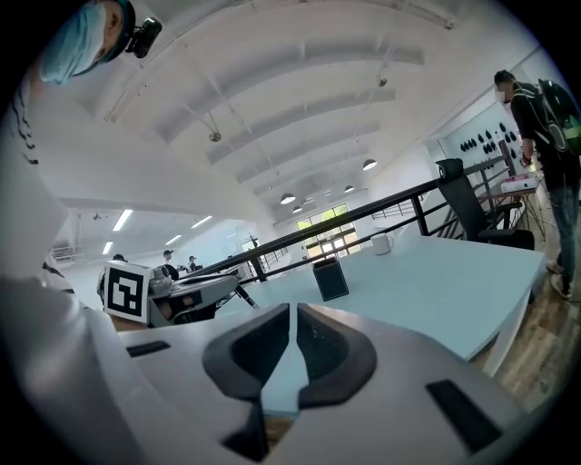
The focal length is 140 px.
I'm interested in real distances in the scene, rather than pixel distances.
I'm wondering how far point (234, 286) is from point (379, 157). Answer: ~24.1 feet
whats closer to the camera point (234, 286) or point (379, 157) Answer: point (234, 286)
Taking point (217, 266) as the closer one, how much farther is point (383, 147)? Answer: ~11.1 feet
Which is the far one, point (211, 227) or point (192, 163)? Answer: point (211, 227)
